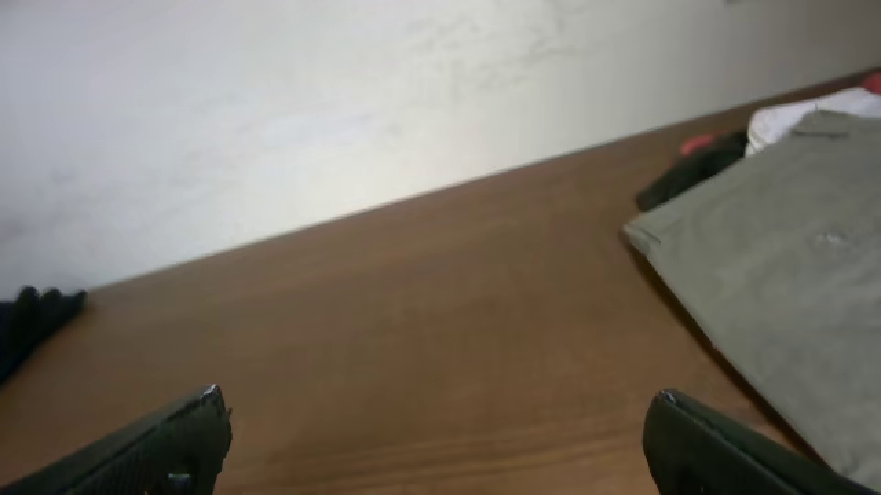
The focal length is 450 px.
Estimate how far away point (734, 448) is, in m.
0.068
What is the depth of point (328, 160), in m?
0.606
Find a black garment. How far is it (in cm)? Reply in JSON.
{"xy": [710, 158], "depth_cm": 45.5}
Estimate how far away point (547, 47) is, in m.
0.544
